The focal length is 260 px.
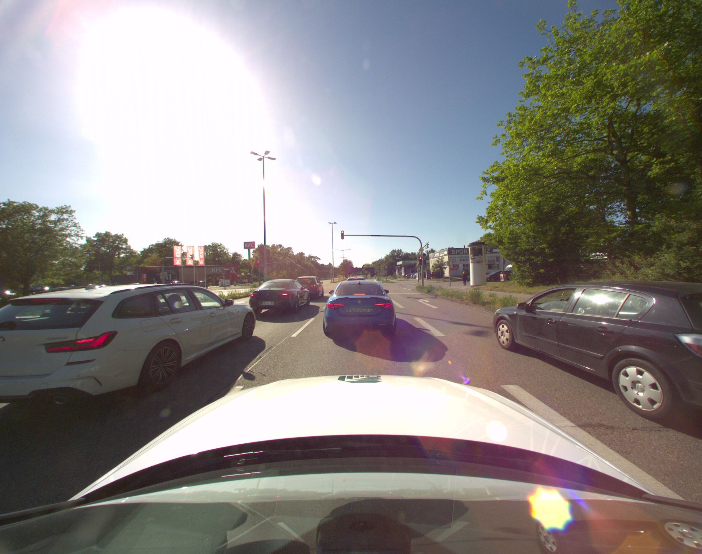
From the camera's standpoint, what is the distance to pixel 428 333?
6798 mm

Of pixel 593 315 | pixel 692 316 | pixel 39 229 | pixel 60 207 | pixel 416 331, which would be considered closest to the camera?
pixel 692 316

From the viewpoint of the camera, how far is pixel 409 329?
7.45 meters

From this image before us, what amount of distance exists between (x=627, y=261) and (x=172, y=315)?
15509mm

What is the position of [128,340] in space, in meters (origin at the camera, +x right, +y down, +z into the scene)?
(-2.75, 0.78, 3.18)

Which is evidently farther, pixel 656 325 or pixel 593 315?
pixel 593 315

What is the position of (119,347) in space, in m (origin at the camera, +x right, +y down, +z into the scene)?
(-2.75, 0.82, 3.06)

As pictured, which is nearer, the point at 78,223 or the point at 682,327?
the point at 682,327

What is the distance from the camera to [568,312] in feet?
12.8

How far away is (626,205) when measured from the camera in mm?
13261

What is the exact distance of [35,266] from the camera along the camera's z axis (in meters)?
20.5

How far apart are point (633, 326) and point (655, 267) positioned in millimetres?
10350

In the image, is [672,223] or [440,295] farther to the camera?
[440,295]

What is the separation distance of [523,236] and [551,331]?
1416 centimetres

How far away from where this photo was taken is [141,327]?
3.40 meters

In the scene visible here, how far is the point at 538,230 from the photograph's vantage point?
15.0 meters

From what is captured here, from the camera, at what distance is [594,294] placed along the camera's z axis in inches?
146

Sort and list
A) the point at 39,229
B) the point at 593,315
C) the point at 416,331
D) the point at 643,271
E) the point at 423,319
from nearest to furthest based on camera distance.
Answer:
the point at 593,315 < the point at 416,331 < the point at 423,319 < the point at 643,271 < the point at 39,229

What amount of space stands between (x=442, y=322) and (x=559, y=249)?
10.5 metres

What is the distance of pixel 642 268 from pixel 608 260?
175 cm

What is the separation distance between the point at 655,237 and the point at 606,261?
1702 millimetres

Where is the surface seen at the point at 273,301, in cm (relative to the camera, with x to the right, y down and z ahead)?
(-325, 102, 1028)

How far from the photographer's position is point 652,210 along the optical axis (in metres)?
12.4
